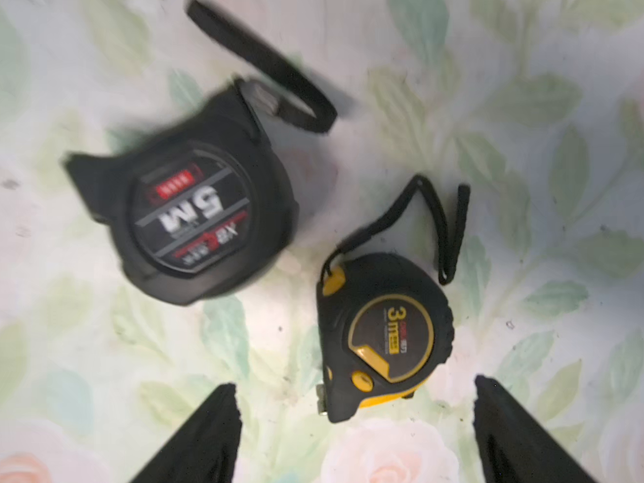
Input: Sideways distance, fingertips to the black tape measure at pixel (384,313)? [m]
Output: Right by 0.015 metres
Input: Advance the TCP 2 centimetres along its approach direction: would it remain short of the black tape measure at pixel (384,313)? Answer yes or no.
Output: Yes
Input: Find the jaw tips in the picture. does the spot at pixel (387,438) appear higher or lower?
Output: Lower
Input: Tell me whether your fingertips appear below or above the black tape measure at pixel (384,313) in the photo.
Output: Below
